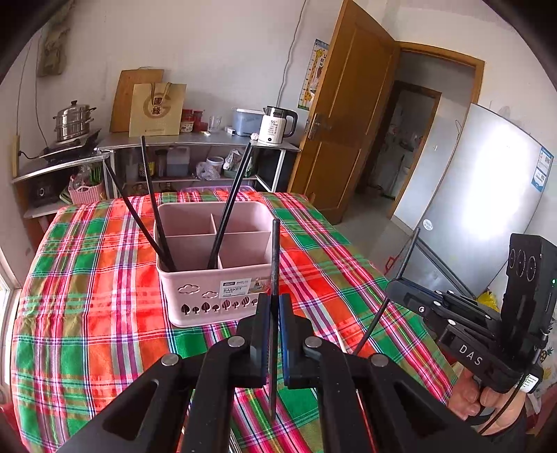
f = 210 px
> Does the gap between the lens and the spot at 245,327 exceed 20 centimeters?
no
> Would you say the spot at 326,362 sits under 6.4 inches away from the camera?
yes
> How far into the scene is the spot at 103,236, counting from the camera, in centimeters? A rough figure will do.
about 35 centimeters
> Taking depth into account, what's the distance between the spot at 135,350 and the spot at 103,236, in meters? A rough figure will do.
about 0.27 meters
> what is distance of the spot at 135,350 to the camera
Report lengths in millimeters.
about 213 millimeters
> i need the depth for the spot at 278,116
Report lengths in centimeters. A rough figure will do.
about 109 centimeters
